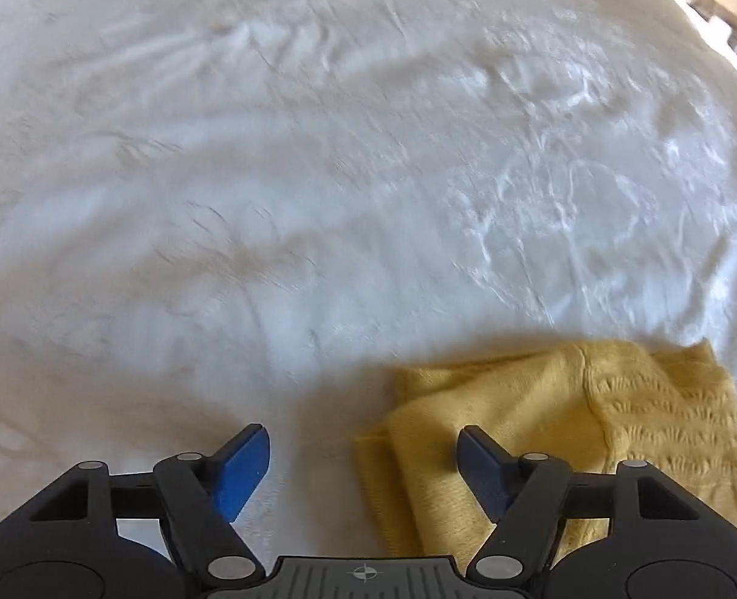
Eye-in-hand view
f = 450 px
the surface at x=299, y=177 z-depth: 20.7 cm
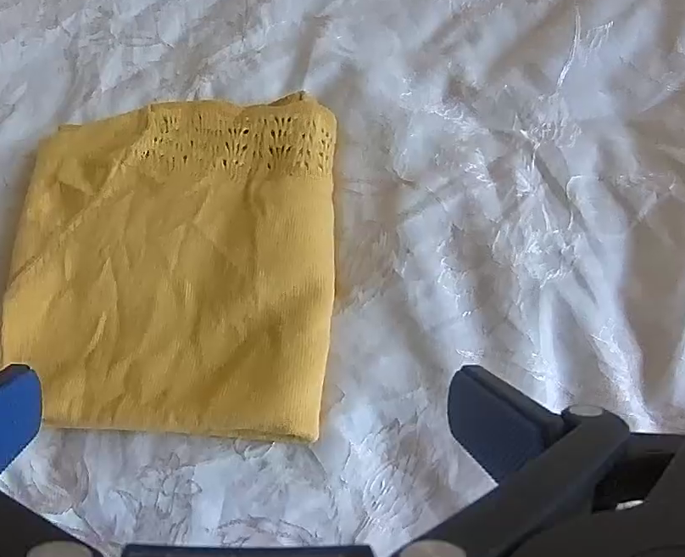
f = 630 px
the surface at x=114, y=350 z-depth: 31.8 cm
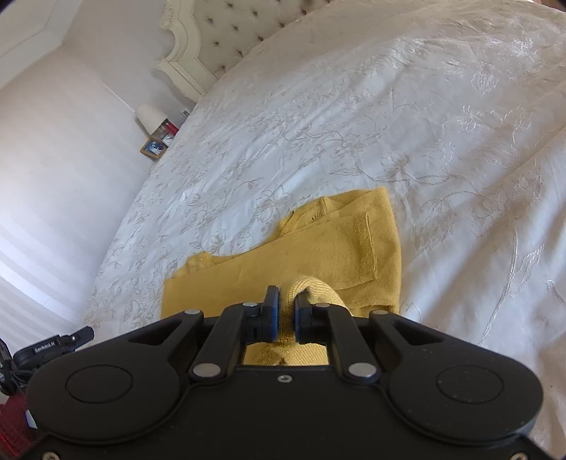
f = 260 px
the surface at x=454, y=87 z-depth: 28.5 cm
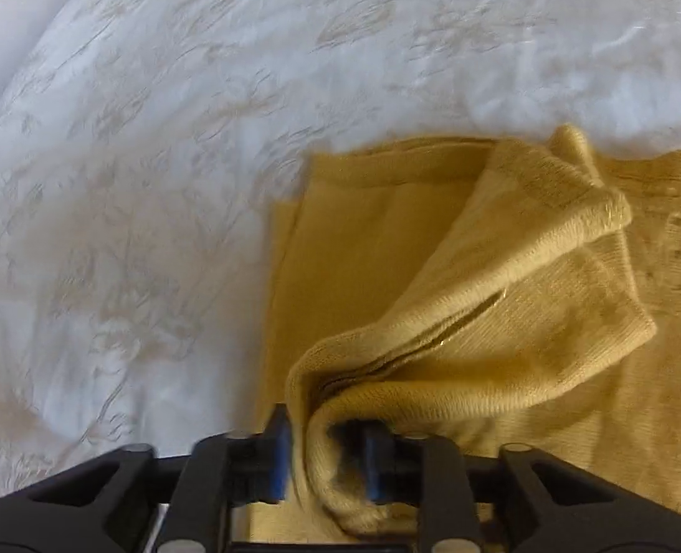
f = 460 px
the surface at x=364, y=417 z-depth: 11.3 cm
